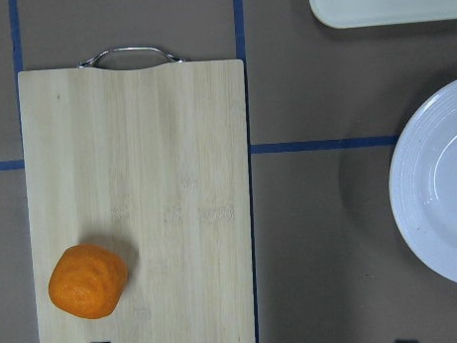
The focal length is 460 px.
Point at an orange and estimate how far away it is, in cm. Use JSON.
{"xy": [89, 276], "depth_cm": 43.7}
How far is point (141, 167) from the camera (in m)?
0.496
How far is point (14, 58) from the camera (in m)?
0.501
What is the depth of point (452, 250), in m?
0.482
